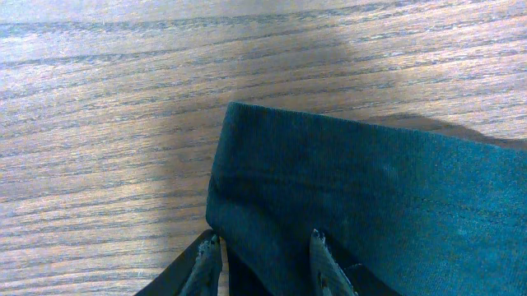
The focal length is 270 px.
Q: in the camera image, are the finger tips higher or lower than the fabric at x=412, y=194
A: lower
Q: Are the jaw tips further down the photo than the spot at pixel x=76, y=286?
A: no
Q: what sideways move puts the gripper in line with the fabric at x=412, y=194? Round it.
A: 5 centimeters to the right
